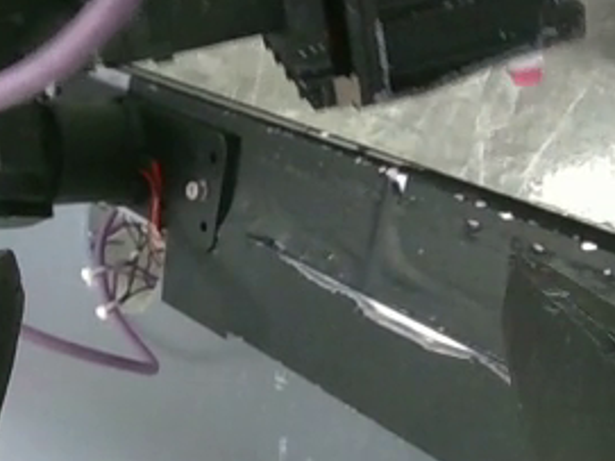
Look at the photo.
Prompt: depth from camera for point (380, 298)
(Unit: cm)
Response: approximately 42.0 centimeters

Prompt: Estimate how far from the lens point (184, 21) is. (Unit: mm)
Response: approximately 248 millimeters

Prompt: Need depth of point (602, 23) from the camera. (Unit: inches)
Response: approximately 13.1 inches

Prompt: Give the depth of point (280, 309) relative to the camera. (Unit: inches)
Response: approximately 18.5 inches

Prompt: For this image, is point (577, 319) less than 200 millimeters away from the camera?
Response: yep

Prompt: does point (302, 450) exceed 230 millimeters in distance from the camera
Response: yep

